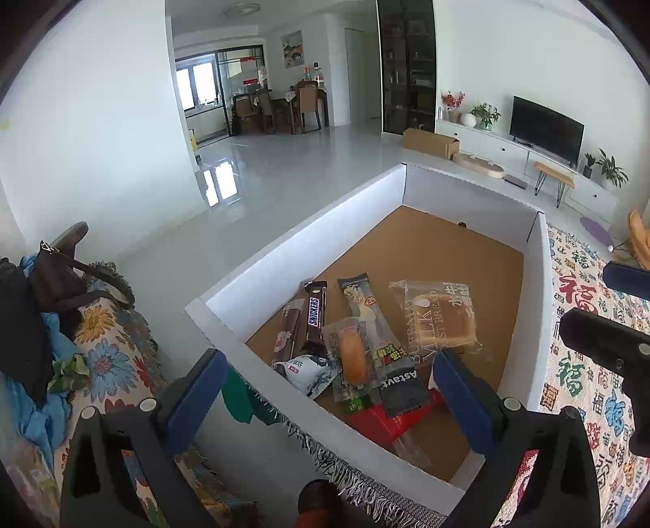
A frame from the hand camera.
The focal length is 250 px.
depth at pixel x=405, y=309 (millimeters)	273
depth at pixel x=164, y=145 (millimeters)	1216
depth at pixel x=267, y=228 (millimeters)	1526
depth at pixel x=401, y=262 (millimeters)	389
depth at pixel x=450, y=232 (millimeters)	444
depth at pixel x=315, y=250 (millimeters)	344
